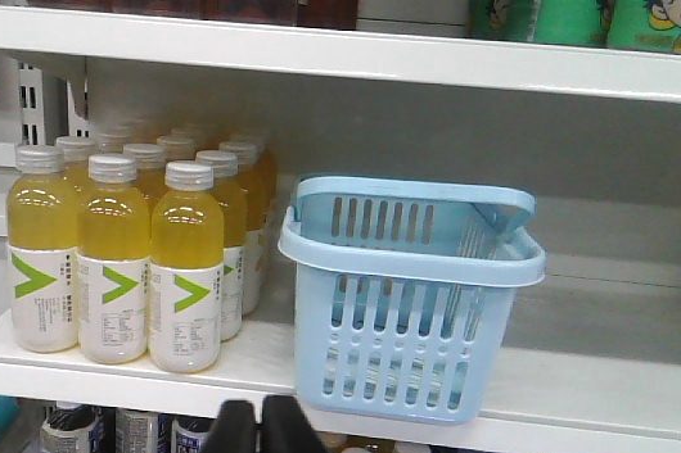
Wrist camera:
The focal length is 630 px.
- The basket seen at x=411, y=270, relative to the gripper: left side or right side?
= right
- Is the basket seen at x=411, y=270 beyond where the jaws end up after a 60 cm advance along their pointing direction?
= no
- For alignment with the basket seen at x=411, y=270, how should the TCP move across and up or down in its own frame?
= right: 11.7 cm and down: 8.5 cm
